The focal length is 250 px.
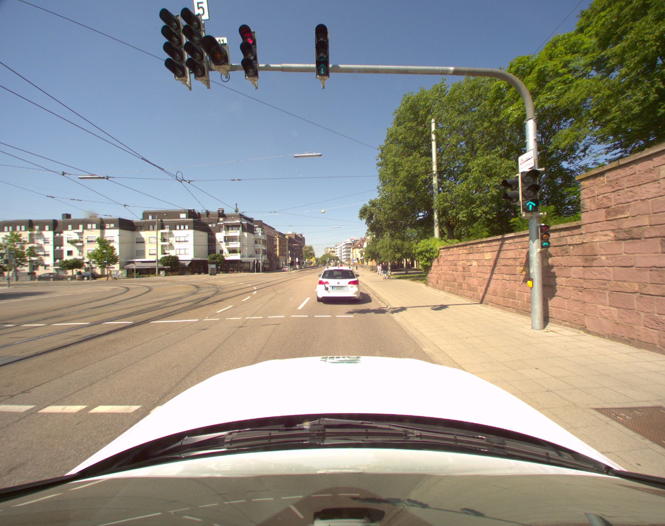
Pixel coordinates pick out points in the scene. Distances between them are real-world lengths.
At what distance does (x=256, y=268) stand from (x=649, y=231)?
62.9 metres

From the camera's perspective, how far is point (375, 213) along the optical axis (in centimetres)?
1663

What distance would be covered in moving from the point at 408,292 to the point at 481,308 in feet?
13.0

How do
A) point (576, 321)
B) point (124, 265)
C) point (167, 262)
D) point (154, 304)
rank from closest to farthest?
1. point (576, 321)
2. point (154, 304)
3. point (167, 262)
4. point (124, 265)

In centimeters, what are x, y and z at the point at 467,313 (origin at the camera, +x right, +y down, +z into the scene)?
(356, 139, 680)

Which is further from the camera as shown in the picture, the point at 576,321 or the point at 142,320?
the point at 142,320

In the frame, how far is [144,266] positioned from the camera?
53.1 meters

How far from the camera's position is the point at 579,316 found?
4.79 meters

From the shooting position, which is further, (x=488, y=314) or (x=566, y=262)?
(x=488, y=314)

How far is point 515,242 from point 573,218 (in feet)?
3.34

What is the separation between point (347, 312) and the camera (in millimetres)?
7754

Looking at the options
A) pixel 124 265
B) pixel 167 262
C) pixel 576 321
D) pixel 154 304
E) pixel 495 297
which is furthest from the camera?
pixel 124 265

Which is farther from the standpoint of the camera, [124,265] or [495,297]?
[124,265]

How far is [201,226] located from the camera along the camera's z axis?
5949 centimetres

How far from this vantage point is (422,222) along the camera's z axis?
786 inches

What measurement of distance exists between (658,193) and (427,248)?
30.0 feet

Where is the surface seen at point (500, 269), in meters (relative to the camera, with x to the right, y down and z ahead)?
(4.75, 0.21, 7.23)

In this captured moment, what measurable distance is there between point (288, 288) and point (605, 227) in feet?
48.7

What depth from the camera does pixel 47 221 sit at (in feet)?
173

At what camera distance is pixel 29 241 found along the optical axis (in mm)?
52444

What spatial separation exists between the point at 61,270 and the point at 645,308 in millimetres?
80331

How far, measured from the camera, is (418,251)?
1347 centimetres

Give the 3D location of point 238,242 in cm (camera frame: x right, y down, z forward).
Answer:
(-2395, -456, 6031)
